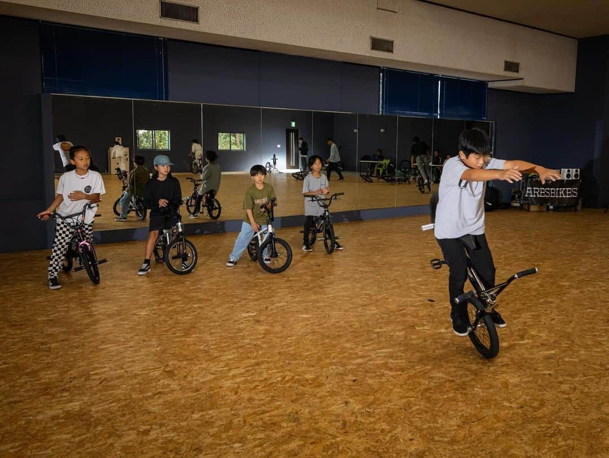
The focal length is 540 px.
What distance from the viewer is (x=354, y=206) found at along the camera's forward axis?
11344 millimetres

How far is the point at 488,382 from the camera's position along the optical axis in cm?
345

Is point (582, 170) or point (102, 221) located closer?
point (102, 221)

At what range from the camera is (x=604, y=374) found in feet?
11.7

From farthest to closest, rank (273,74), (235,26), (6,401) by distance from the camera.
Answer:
(273,74)
(235,26)
(6,401)

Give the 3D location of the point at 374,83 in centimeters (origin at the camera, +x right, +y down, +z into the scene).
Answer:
(147, -305, 1138)

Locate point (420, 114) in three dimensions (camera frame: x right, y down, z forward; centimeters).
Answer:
(264, -260, 1241)

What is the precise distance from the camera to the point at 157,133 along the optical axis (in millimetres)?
8555

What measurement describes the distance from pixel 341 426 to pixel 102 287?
369 centimetres

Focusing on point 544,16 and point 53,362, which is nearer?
point 53,362

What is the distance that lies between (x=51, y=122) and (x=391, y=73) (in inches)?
274

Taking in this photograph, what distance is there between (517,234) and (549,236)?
1.65 ft

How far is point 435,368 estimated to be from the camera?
12.1ft

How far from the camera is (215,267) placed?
6.76 m

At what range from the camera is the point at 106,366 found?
3.70 meters

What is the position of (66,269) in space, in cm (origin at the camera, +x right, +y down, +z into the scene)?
(-279, 48, 639)

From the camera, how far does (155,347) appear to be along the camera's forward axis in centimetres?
405

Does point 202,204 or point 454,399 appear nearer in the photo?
point 454,399

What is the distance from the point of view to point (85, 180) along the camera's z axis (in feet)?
18.3

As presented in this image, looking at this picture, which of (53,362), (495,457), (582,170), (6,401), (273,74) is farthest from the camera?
(582,170)

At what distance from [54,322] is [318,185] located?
4014mm

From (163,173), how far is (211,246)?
2.23m

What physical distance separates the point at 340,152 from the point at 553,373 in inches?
303
